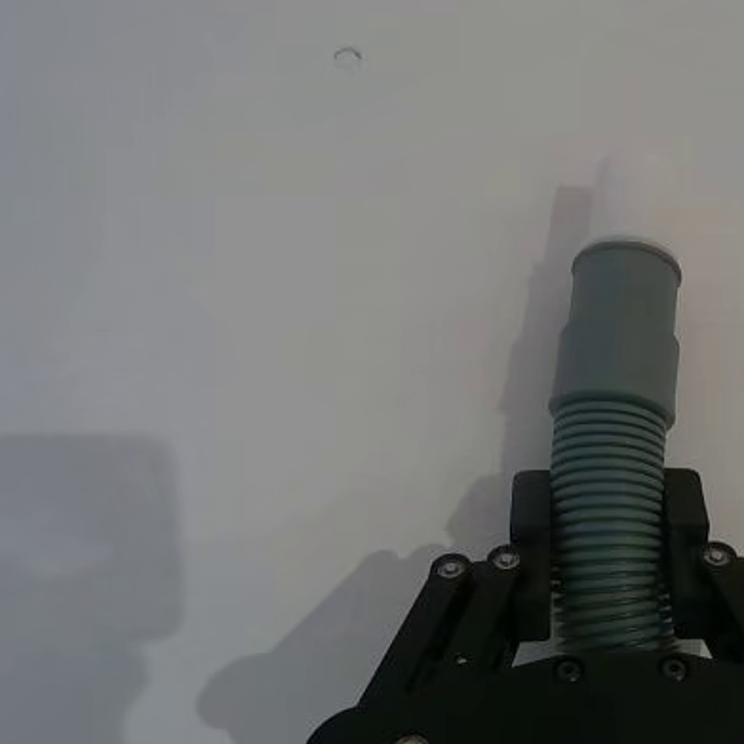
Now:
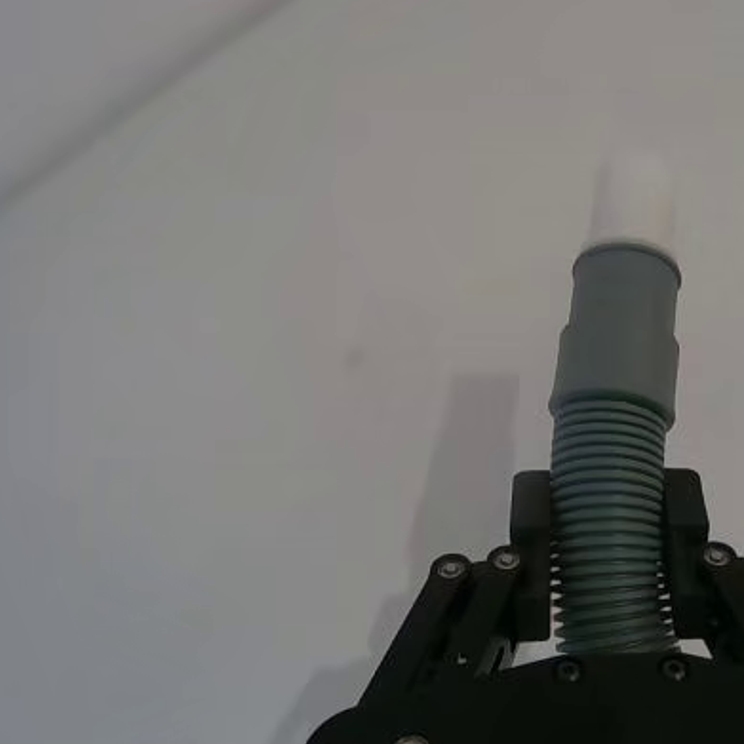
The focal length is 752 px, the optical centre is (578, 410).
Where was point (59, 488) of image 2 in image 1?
out of view
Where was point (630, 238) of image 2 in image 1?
moved
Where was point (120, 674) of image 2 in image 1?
out of view
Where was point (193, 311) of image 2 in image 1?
out of view
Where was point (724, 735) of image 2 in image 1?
on the gripper
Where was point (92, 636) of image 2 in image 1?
out of view
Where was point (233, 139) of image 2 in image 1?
out of view
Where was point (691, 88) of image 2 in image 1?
out of view
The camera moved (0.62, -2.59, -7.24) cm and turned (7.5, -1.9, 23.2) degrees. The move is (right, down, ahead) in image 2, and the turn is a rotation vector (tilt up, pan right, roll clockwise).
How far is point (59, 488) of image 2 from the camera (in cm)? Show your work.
In image 1: out of view, so can't triangulate
Depth by eye ~ 25.9 cm
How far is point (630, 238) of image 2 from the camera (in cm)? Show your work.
In image 1: it moved, so can't triangulate
Depth by eye ~ 17.7 cm
